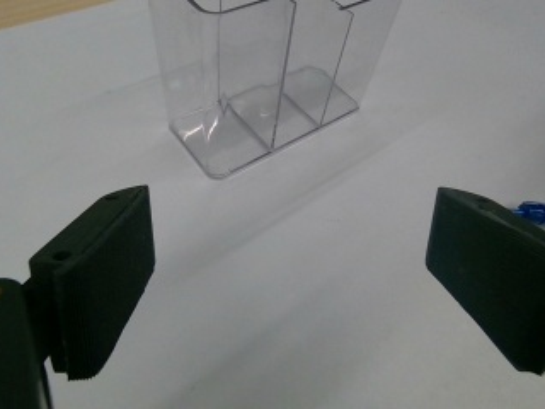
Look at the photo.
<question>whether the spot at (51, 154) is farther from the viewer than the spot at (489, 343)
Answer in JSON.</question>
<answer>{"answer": true}</answer>
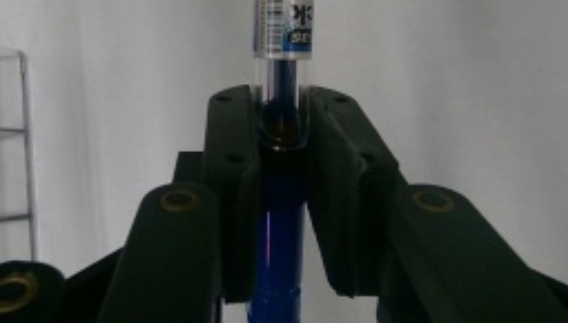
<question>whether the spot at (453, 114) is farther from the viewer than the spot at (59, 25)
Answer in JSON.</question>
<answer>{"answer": false}</answer>
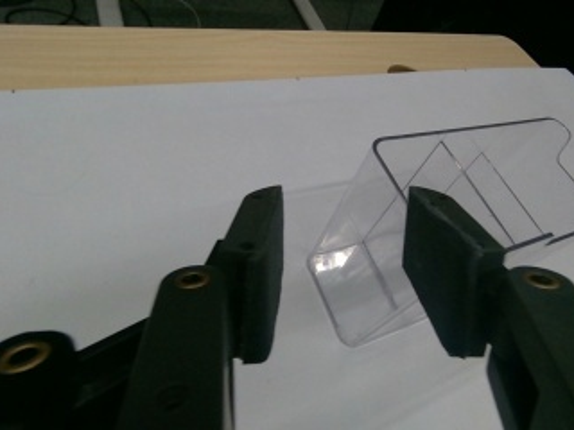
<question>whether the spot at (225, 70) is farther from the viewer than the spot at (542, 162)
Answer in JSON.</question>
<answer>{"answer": true}</answer>
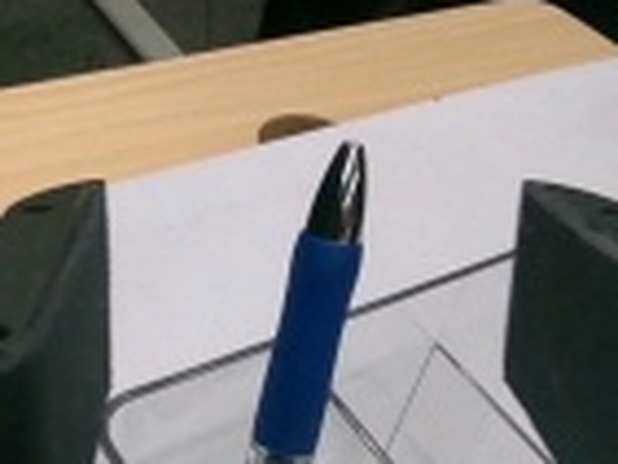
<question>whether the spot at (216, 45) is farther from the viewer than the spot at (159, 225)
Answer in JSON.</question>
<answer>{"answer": true}</answer>
